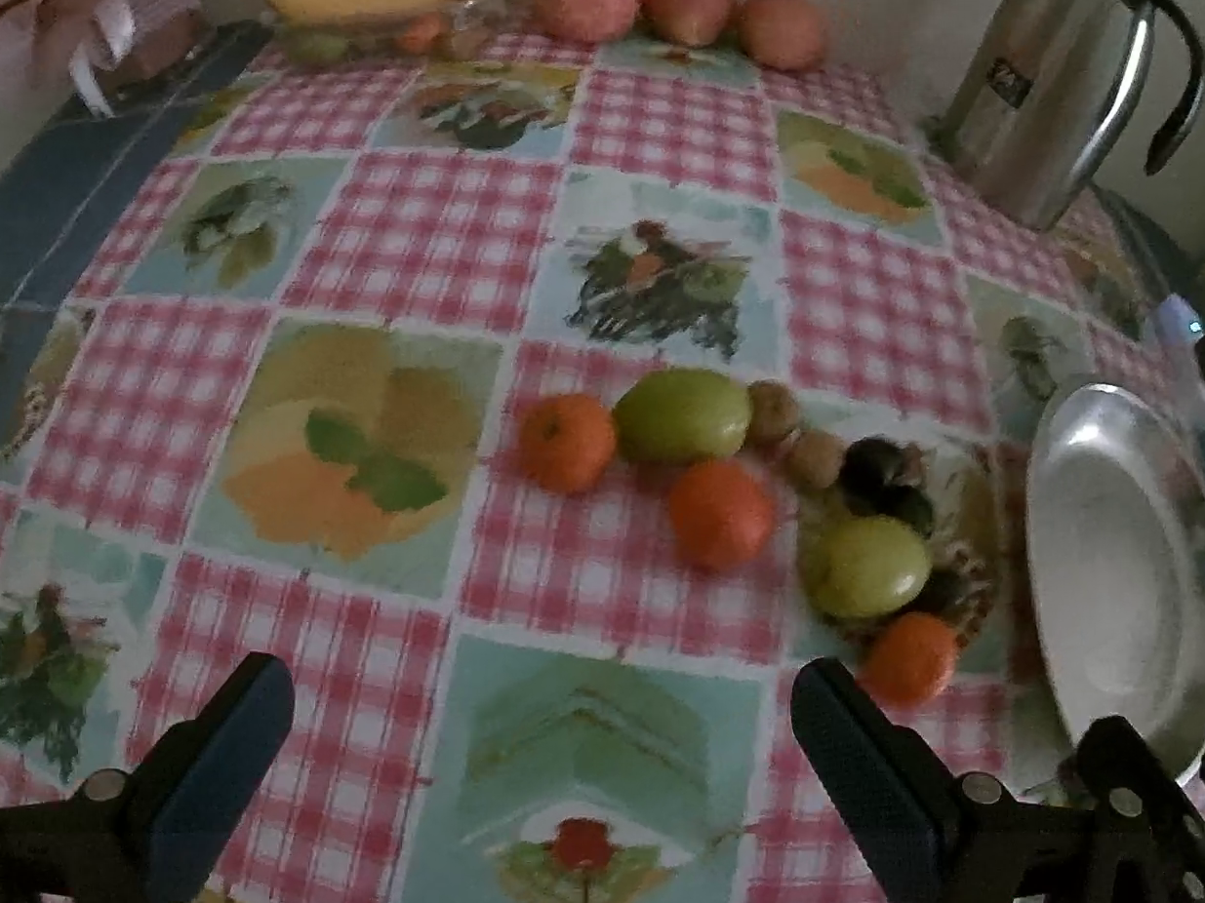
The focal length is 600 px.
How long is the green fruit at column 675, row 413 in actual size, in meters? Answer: Around 0.051 m, longest side.
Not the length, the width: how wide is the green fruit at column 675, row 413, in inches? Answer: It measures about 1.4 in.
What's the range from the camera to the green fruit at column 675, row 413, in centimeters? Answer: About 20.9 cm.
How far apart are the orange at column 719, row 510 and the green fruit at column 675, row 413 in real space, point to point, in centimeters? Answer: It comes to 3.9 cm.
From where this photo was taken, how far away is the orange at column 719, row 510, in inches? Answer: Roughly 7.7 in.
